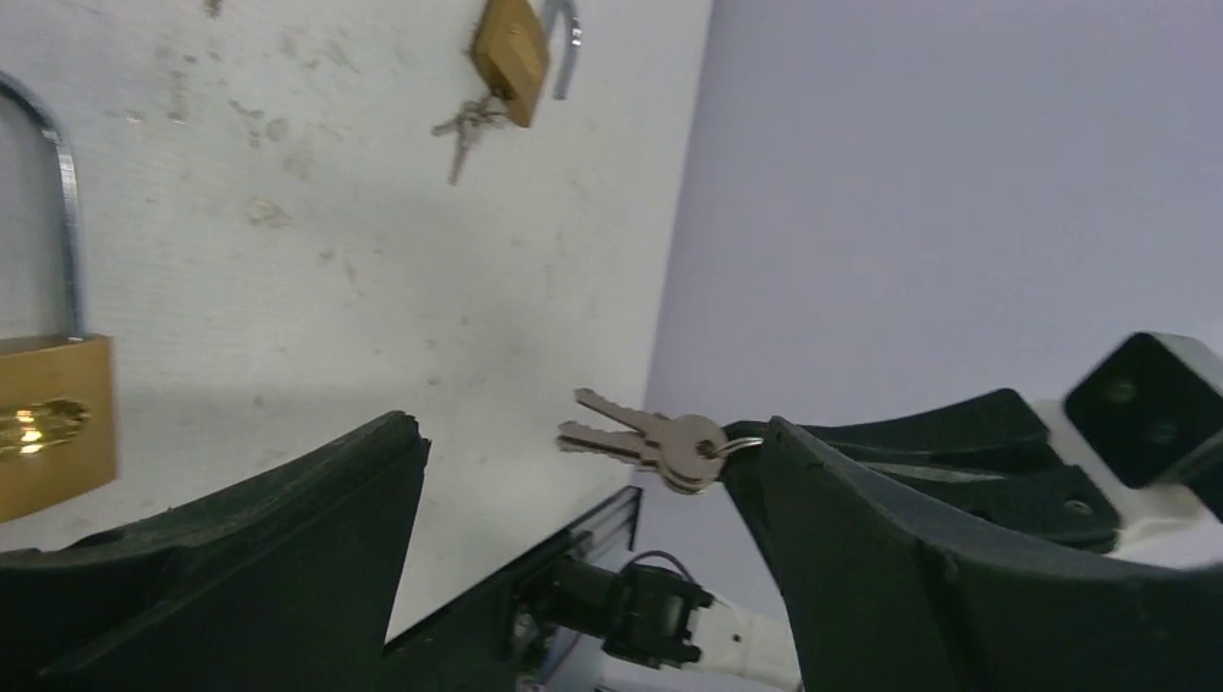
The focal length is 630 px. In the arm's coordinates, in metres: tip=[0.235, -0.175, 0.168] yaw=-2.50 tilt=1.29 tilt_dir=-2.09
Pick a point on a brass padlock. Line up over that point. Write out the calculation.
Brass padlock: pixel (56, 382)
Where the gripper would land: (114, 332)
Error right in the picture ≈ -0.026 m
Error up in the picture ≈ -0.002 m
Picture right, in the arm's axes = (cos(yaw), sin(yaw)) = (cos(-2.50), sin(-2.50)) = (-0.801, -0.598)
Picture up, in the arm's axes = (-sin(yaw), cos(yaw)) = (0.598, -0.801)
Move = error right × picture right + error up × picture up = -0.026 × (-0.801, -0.598) + (-0.002) × (0.598, -0.801) = (0.020, 0.017) m
Target = tip + move = (0.235, -0.175) + (0.020, 0.017) = (0.255, -0.158) m
Length of the move = √(0.020² + 0.017²) = 0.026 m
Lined up already (within 0.02 m)? 0.026 ≥ 0.02, so no
